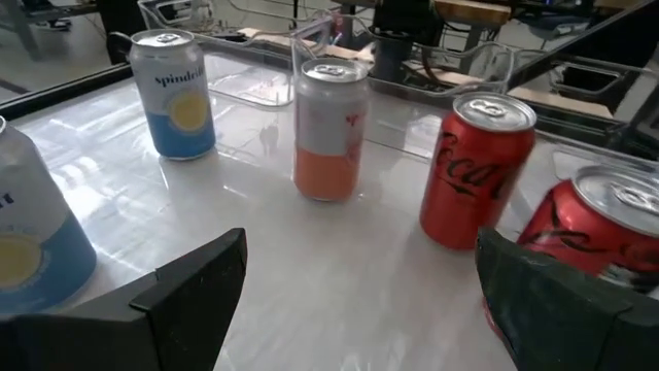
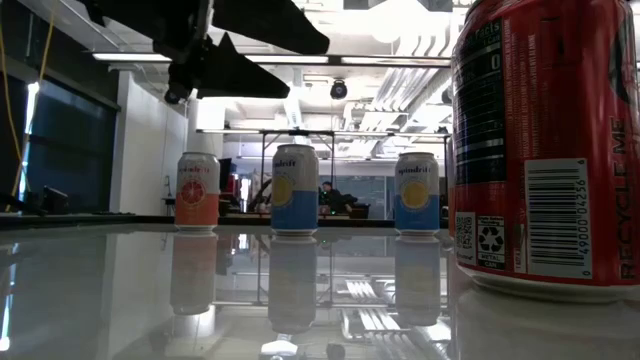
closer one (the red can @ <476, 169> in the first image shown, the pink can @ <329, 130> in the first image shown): The red can
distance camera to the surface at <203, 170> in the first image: 0.37 meters
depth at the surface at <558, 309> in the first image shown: 0.07 meters
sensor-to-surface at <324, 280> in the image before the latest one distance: 0.27 meters
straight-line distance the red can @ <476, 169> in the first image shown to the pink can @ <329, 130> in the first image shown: 0.12 meters
